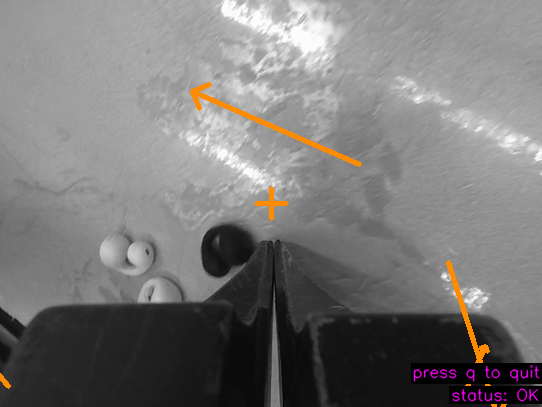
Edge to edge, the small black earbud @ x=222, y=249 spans 2.7 centimeters.
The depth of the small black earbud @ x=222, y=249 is 15.4 centimeters.
